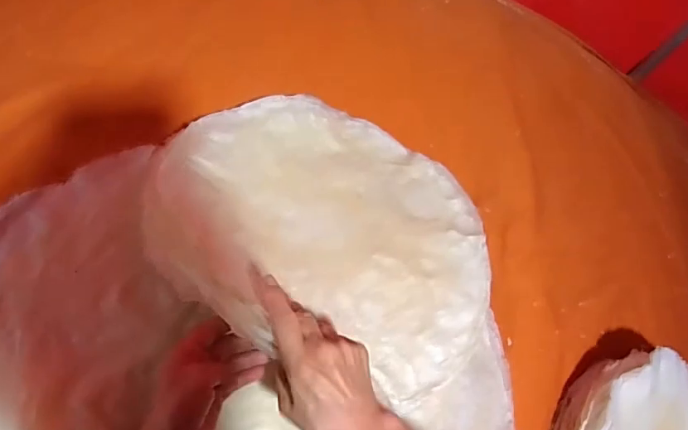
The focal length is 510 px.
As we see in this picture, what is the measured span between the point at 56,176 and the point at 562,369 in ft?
2.312

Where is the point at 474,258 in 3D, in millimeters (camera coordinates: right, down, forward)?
(154, 46, 586)

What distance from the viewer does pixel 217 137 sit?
54.4 cm

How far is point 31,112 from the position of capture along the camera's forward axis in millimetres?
515

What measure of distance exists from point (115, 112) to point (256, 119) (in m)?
0.169

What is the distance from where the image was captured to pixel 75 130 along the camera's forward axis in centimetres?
52.7

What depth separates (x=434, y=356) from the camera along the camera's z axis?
0.518 m

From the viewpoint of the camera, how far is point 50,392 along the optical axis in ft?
1.181

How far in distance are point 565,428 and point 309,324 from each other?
439 mm

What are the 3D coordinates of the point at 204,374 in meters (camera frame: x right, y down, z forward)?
(-0.100, 0.115, 0.345)

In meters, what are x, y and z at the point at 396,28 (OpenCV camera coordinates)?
(0.103, -0.328, 0.855)

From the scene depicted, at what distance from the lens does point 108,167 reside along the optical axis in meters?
0.509

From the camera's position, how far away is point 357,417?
366 mm

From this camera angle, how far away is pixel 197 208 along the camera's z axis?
1.458ft

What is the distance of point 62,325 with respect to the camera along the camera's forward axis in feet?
1.312
